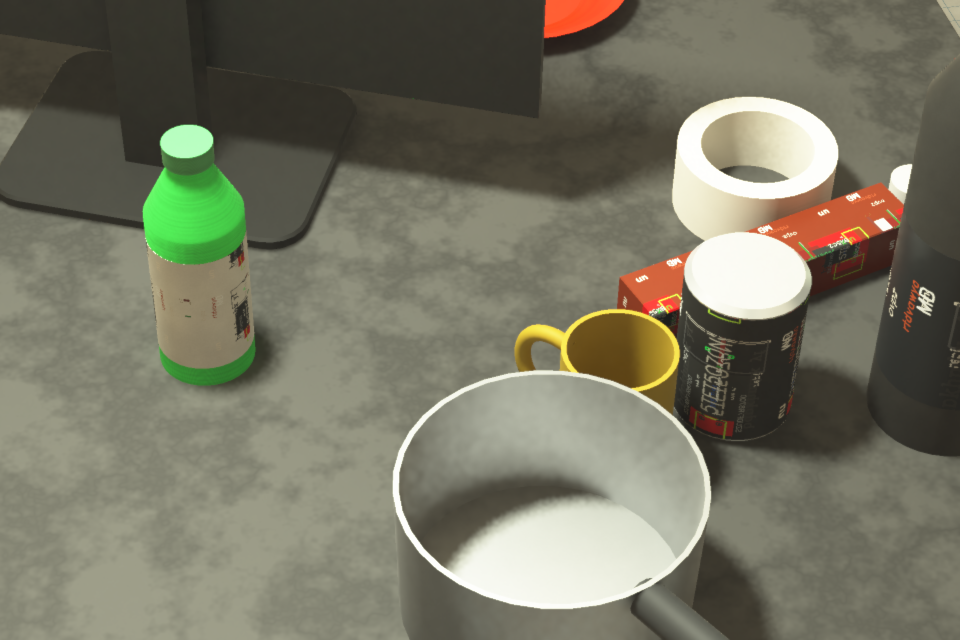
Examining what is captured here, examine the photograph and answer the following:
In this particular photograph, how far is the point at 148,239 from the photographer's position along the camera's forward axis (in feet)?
4.172

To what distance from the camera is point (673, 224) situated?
1.451m

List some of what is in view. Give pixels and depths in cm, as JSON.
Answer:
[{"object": "pot", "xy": [550, 515], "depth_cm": 125.8}, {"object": "can", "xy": [740, 335], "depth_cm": 124.2}]

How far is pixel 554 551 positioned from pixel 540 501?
3.9 cm

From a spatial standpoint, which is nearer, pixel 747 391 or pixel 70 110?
pixel 747 391

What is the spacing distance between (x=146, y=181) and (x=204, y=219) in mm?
221

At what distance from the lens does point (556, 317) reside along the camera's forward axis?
4.540 feet

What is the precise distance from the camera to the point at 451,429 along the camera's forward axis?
1213 millimetres

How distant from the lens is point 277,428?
131.0cm

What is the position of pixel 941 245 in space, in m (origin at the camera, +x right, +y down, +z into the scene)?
(0.256, -0.041, 1.199)

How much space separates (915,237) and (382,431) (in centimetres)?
33.8

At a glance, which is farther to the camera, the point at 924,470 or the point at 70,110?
the point at 70,110

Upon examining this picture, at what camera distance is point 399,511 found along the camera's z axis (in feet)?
3.734

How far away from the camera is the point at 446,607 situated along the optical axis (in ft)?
3.697

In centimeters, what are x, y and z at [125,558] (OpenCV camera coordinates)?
(-20.3, 13.6, 123.5)

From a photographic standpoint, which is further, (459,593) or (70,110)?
(70,110)

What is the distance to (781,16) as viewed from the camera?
1623 millimetres

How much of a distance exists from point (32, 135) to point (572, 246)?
383 millimetres
